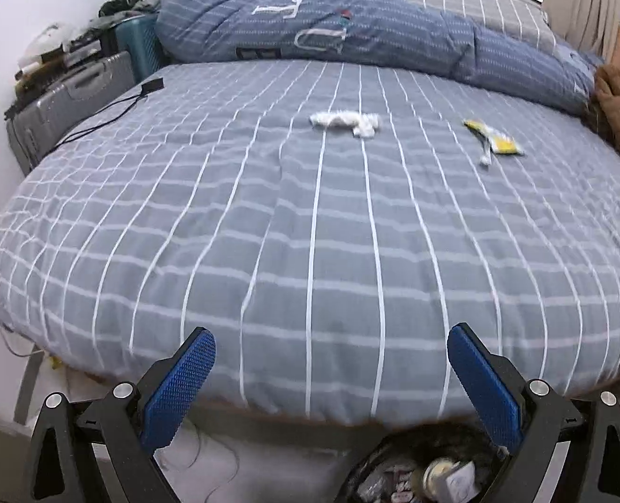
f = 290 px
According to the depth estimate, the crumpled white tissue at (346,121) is 35.2 centimetres from the camera.
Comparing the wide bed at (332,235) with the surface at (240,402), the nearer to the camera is the surface at (240,402).
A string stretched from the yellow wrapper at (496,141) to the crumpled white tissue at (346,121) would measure 23.5 centimetres.
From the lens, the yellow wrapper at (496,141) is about 35.0 centimetres away.
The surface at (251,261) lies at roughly 21.7 centimetres from the camera.
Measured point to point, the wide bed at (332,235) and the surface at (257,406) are 14.8 centimetres apart.
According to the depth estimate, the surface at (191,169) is 31.0 centimetres from the camera.
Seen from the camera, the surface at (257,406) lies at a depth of 19.5 centimetres.
